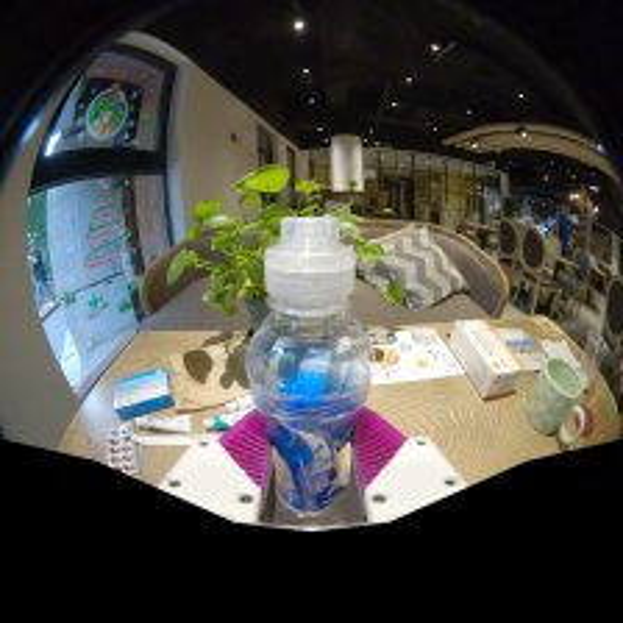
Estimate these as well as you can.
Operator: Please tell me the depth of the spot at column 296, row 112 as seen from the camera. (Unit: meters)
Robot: 3.713 meters
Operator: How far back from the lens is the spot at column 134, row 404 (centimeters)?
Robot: 25.4 centimeters
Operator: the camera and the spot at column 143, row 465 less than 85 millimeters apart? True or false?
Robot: False
